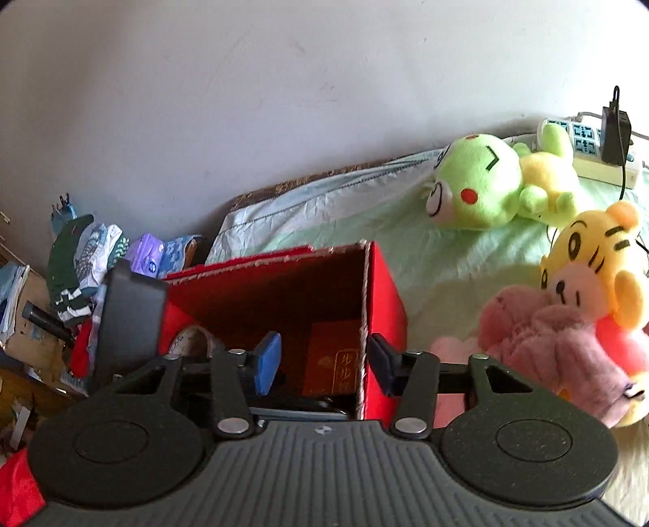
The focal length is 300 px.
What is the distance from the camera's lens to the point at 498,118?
36.3cm

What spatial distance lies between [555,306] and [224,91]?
1.652 feet

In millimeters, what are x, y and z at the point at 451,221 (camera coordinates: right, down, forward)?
(131, -44, 292)

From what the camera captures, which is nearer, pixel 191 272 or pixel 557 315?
pixel 557 315

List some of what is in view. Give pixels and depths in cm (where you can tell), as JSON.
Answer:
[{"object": "pink plush", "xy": [547, 345], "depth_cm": 14.7}, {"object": "green plush", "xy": [482, 187], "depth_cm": 26.3}, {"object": "bed", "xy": [324, 211], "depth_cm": 44.7}, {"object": "yellow tiger plush", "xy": [592, 259]}]

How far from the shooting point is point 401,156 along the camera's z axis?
0.47 meters

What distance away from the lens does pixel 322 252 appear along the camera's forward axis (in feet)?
0.76

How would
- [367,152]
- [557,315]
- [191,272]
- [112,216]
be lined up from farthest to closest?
1. [112,216]
2. [367,152]
3. [191,272]
4. [557,315]

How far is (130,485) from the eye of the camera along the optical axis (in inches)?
1.34

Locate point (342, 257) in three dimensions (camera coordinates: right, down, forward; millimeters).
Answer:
(14, -5, 227)

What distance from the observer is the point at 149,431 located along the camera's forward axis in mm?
49

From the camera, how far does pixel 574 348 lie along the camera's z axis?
0.423ft

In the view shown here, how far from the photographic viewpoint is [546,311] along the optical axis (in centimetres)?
17.1

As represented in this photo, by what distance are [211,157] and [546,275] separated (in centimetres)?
56.0

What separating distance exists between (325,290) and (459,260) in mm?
158

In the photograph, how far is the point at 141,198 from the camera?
66.3cm

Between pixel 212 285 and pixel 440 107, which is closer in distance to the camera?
pixel 212 285

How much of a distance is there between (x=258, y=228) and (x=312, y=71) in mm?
266
